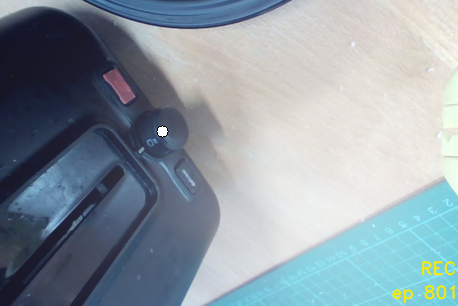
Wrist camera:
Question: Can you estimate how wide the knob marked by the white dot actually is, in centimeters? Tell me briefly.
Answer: Best guess: 3.7 centimeters.

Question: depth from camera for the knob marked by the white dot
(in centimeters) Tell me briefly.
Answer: Close to 25.8 centimeters.

